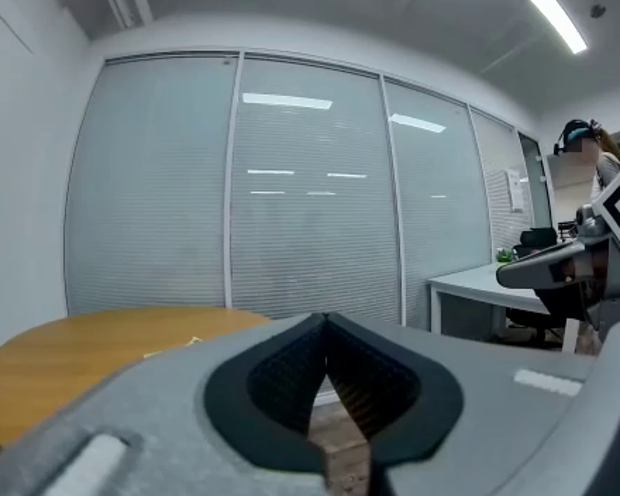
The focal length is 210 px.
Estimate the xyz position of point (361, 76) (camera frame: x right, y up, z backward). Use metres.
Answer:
(0.401, 1.362, -1.329)

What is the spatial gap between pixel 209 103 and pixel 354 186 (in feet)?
3.60

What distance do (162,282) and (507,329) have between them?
2785 mm

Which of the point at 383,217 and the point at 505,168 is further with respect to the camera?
the point at 505,168

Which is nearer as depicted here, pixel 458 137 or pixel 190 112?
pixel 190 112

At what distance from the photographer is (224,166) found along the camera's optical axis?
1.14m

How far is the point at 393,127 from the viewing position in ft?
4.58

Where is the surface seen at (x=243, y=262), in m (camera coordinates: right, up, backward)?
(-0.375, -0.088, -1.187)

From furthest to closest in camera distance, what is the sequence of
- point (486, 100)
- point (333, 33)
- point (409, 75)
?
point (486, 100)
point (409, 75)
point (333, 33)

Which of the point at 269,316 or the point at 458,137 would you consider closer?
the point at 269,316

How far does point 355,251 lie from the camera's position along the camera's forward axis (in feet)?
4.39

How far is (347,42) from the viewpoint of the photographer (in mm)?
1294

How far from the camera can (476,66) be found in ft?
5.59

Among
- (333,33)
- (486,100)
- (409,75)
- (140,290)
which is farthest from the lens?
(486,100)

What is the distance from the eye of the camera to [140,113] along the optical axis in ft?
3.26

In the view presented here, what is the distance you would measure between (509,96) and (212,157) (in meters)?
4.04

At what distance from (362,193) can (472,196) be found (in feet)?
3.90

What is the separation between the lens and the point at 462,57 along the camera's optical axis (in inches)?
64.83

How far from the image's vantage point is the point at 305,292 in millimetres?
1272

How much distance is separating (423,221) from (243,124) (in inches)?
56.58

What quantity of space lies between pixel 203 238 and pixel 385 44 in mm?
2301

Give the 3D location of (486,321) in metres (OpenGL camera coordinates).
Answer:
(1.650, -0.776, -1.644)

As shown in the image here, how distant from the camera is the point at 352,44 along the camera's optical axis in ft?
4.29
